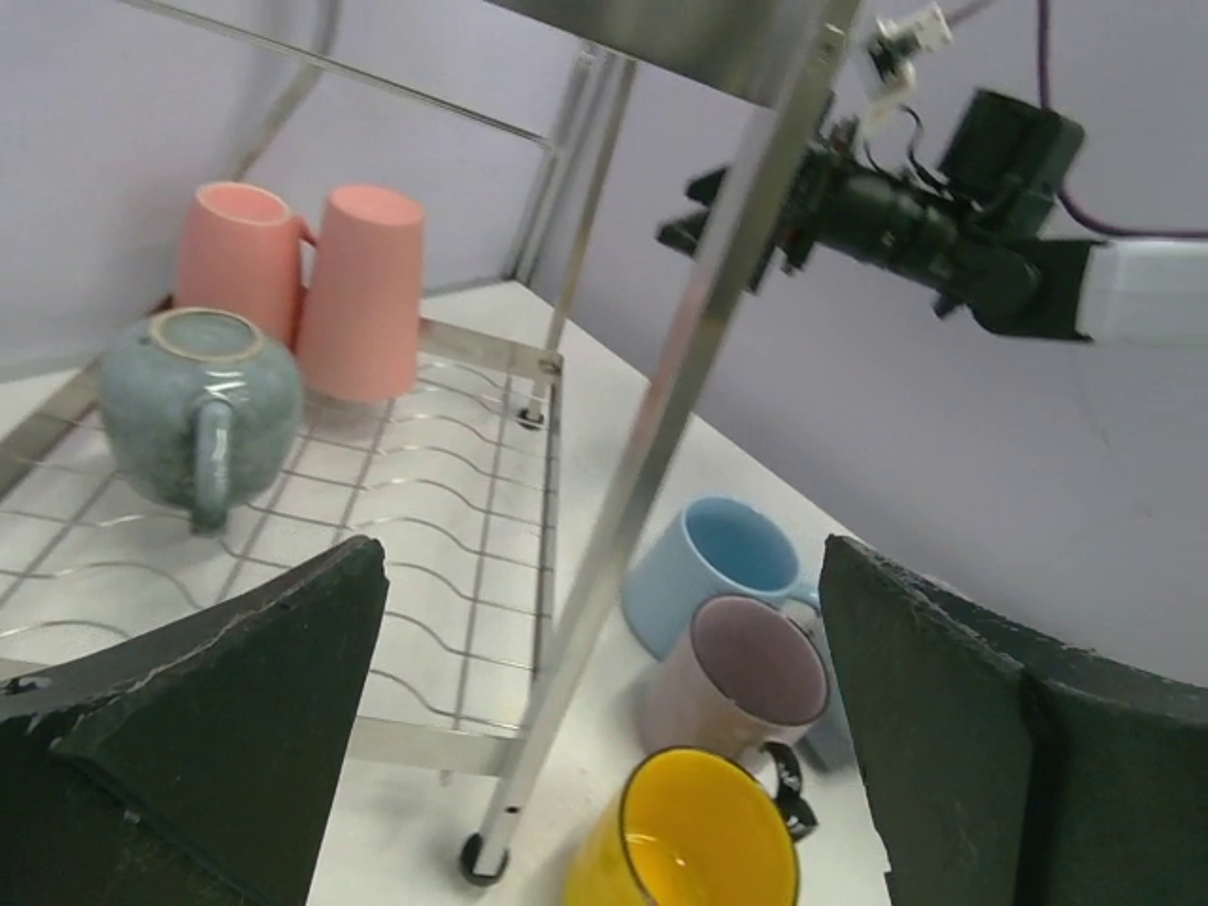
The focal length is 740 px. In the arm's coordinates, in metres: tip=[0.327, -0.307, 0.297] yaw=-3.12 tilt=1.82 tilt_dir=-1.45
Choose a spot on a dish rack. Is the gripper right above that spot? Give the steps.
Dish rack: at (442, 470)
Going straight down, the gripper lands: below the image
Error right in the image ≈ -0.035 m
Error up in the image ≈ 0.349 m
Image right, in the arm's axes = (cos(yaw), sin(yaw)) = (cos(-3.12), sin(-3.12)) = (-1.000, -0.022)
Image up, in the arm's axes = (-sin(yaw), cos(yaw)) = (0.022, -1.000)
Move = error right × image right + error up × image up = -0.035 × (-1.000, -0.022) + 0.349 × (0.022, -1.000) = (0.043, -0.348) m
Target = tip + move = (0.327, -0.307) + (0.043, -0.348) = (0.370, -0.655) m
Distance to move = √(0.043² + (-0.348)²) = 0.351 m
Lined up (within 0.02 m)? 0.351 ≥ 0.02, so no
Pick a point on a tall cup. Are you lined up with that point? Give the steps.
Tall cup: at (359, 335)
Going straight down, the gripper lands: below the image
Error right in the image ≈ -0.115 m
Error up in the image ≈ 0.341 m
Image right, in the arm's axes = (cos(yaw), sin(yaw)) = (cos(-3.12), sin(-3.12)) = (-1.000, -0.022)
Image up, in the arm's axes = (-sin(yaw), cos(yaw)) = (0.022, -1.000)
Move = error right × image right + error up × image up = -0.115 × (-1.000, -0.022) + 0.341 × (0.022, -1.000) = (0.123, -0.338) m
Target = tip + move = (0.327, -0.307) + (0.123, -0.338) = (0.450, -0.645) m
Distance to move = √(0.123² + (-0.338)²) = 0.360 m
Lined up (within 0.02 m)? 0.360 ≥ 0.02, so no
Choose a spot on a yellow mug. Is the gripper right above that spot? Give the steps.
Yellow mug: at (693, 835)
Going straight down, the gripper lands: below the image
Error right in the image ≈ 0.140 m
Error up in the image ≈ 0.087 m
Image right, in the arm's axes = (cos(yaw), sin(yaw)) = (cos(-3.12), sin(-3.12)) = (-1.000, -0.022)
Image up, in the arm's axes = (-sin(yaw), cos(yaw)) = (0.022, -1.000)
Move = error right × image right + error up × image up = 0.140 × (-1.000, -0.022) + 0.087 × (0.022, -1.000) = (-0.138, -0.090) m
Target = tip + move = (0.327, -0.307) + (-0.138, -0.090) = (0.189, -0.397) m
Distance to move = √((-0.138)² + (-0.090)²) = 0.165 m
Lined up (within 0.02 m)? 0.165 ≥ 0.02, so no
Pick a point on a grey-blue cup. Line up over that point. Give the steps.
Grey-blue cup: at (199, 395)
Going straight down, the gripper lands: below the image
Error right in the image ≈ -0.153 m
Error up in the image ≈ 0.186 m
Image right, in the arm's axes = (cos(yaw), sin(yaw)) = (cos(-3.12), sin(-3.12)) = (-1.000, -0.022)
Image up, in the arm's axes = (-sin(yaw), cos(yaw)) = (0.022, -1.000)
Move = error right × image right + error up × image up = -0.153 × (-1.000, -0.022) + 0.186 × (0.022, -1.000) = (0.157, -0.183) m
Target = tip + move = (0.327, -0.307) + (0.157, -0.183) = (0.484, -0.490) m
Distance to move = √(0.157² + (-0.183)²) = 0.241 m
Lined up already (within 0.02 m)? 0.241 ≥ 0.02, so no
